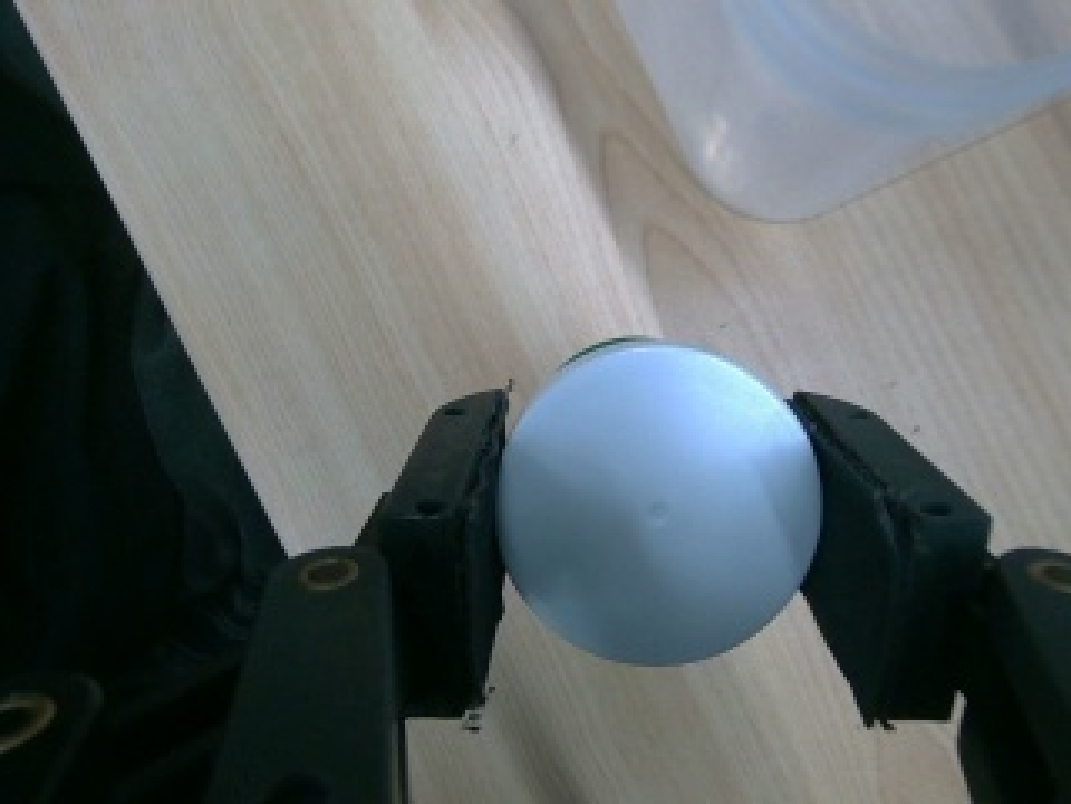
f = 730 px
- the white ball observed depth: 8.3 centimeters
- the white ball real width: 3.8 centimeters
